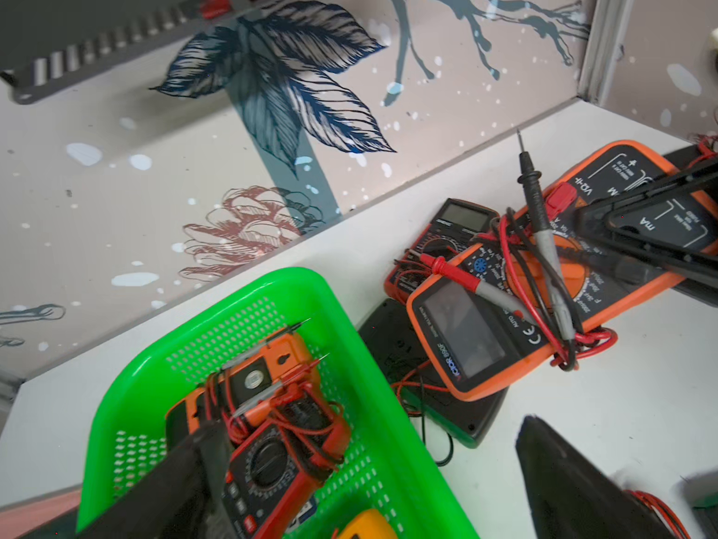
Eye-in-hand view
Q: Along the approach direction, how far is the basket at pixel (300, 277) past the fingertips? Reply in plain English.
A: Only counting the approach direction, the basket at pixel (300, 277) is forward of the fingertip plane by 25.7 cm.
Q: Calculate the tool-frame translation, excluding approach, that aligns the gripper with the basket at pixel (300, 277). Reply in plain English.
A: In the gripper frame, pointing the fingers straight at the basket at pixel (300, 277) calls for a shift of 8.6 cm left and 10.2 cm down.
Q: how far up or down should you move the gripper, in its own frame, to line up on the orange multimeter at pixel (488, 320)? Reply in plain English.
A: The up/down offset of the orange multimeter at pixel (488, 320) from the tool axis, in the tool frame, is 3.8 cm down.
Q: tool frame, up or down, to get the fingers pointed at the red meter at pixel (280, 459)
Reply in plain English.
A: In the gripper's frame, pointing straight at the red meter at pixel (280, 459) requires the gripper to move down.
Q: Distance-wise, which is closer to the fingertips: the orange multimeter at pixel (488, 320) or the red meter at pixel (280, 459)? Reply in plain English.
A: Of the orange multimeter at pixel (488, 320) and the red meter at pixel (280, 459), the one with less distance to the fingertips is the orange multimeter.
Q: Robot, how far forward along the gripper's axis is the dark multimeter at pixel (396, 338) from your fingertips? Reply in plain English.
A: The approach-axis offset between the TCP and the dark multimeter at pixel (396, 338) is 22.0 cm.
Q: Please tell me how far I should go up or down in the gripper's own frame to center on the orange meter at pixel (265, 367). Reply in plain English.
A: The gripper's vertical error to the orange meter at pixel (265, 367), expressed in its own frame, is 19.0 cm down.
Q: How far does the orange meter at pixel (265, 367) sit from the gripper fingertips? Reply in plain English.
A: From the end effector fingertips to the orange meter at pixel (265, 367) it is 31.0 cm.
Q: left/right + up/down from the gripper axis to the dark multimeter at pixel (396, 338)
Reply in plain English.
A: The sideways and vertical offset from the gripper's axis to the dark multimeter at pixel (396, 338) is 2.7 cm right and 15.7 cm down.
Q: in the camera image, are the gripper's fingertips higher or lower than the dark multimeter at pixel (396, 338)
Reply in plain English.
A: The gripper's fingertips are lower in the camera image.
